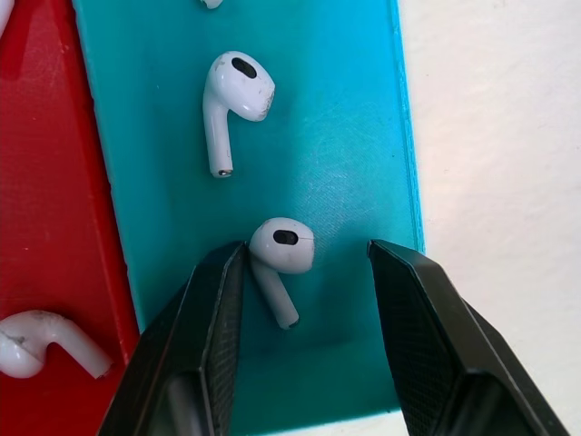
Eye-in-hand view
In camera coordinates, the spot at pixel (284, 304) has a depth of 9.3 cm.
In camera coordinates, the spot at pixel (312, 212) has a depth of 10.1 cm.
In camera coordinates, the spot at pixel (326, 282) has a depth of 10.3 cm.
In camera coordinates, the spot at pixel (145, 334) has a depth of 6.3 cm.
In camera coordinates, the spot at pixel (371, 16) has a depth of 9.6 cm.
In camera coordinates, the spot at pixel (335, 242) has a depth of 10.3 cm.
